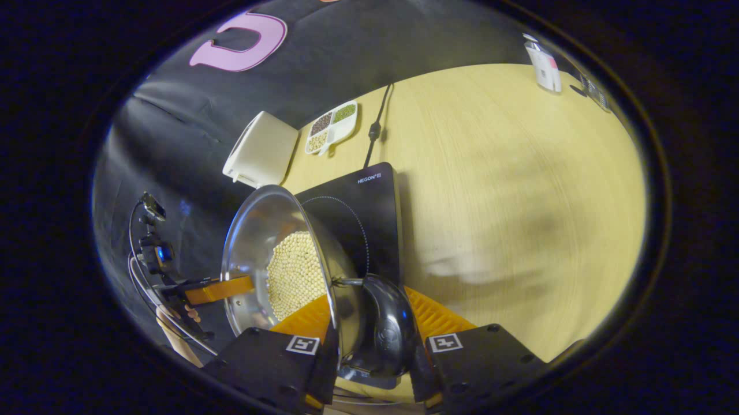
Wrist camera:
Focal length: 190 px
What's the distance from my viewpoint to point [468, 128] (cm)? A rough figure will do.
approximately 23 cm
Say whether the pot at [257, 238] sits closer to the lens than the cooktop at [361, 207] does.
no
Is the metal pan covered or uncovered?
Uncovered
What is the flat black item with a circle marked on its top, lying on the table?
An induction cooktop
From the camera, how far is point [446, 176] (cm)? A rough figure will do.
approximately 23 cm
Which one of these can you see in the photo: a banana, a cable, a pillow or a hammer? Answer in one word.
Cable
